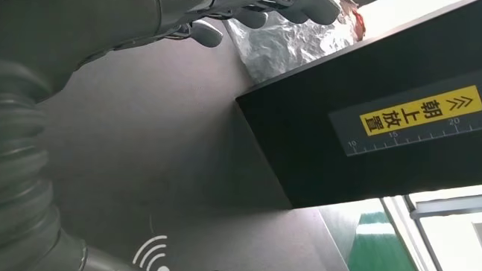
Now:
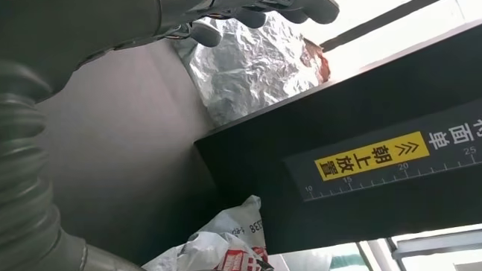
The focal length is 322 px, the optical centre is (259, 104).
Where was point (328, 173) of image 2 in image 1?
[373, 128]
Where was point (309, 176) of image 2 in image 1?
[353, 131]
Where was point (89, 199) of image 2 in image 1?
[146, 149]
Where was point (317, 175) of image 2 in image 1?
[362, 130]
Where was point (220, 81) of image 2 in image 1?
[257, 38]
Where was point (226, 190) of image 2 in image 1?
[267, 145]
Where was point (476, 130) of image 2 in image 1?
out of view
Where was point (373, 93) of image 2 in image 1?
[427, 46]
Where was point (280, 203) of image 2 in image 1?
[322, 158]
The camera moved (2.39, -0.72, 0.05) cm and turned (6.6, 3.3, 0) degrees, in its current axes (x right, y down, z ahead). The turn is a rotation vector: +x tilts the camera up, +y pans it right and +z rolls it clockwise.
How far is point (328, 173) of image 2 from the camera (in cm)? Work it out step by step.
Match in image 1: (373, 128)
Lens distortion: small
With the camera's turn undone = (373, 128) rotated by (-6.6, -3.3, 0) degrees = (354, 165)
Parallax in x = 354 - 328 = 26 px
Pixels from centre = 354 - 259 = 95 px
Depth = (focal length · move right - pixels from centre · move ahead) / parallax = (322 · 2.39 - 95 · 0.05) / 26 = (769.58 - 4.75) / 26 = 764.83 / 26 = 29.4 cm
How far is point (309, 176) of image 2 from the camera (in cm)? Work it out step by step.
Match in image 1: (353, 131)
Lens distortion: small
With the camera's turn undone = (353, 131) rotated by (-6.6, -3.3, 0) degrees = (335, 168)
Parallax in x = 335 - 309 = 26 px
Pixels from centre = 335 - 259 = 76 px
Depth = (focal length · move right - pixels from centre · move ahead) / parallax = (322 · 2.39 - 76 · 0.05) / 26 = (769.58 - 3.8) / 26 = 765.78 / 26 = 29.5 cm
